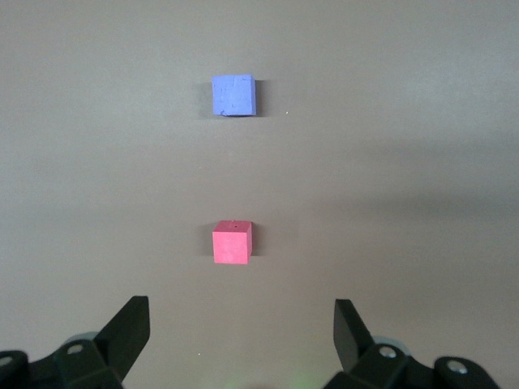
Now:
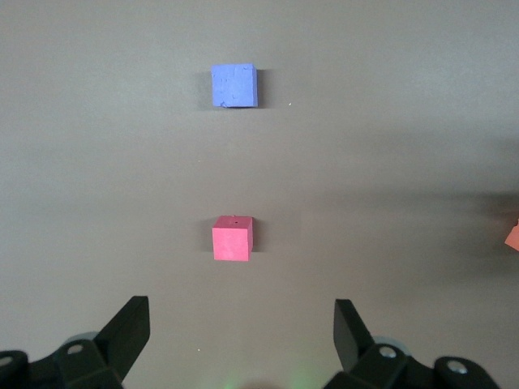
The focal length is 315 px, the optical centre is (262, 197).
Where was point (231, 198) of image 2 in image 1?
[231, 203]
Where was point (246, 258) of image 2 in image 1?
[245, 262]
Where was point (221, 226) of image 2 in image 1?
[221, 230]
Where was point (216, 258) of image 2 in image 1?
[216, 261]
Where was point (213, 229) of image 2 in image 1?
[213, 233]
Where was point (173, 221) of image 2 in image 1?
[175, 226]
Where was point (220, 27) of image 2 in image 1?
[220, 40]
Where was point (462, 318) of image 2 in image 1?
[457, 319]
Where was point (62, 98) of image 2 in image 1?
[68, 108]
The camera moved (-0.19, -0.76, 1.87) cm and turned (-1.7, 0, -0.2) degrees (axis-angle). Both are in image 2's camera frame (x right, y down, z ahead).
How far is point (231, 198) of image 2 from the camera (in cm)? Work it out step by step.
In image 1: (231, 203)
Lens distortion: small
With the camera's turn undone = (231, 203) rotated by (1.7, 0, 0.2) degrees = (231, 194)
Parallax in y = 194 − 198 = -4 px, too small to triangulate
Estimated depth ≈ 56.4 cm
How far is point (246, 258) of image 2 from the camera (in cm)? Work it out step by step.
In image 1: (245, 262)
Lens distortion: small
With the camera's turn undone = (245, 262) rotated by (1.7, 0, 0.2) degrees = (245, 252)
Parallax in y = 252 − 258 = -6 px, too small to triangulate
Estimated depth ≈ 52.9 cm
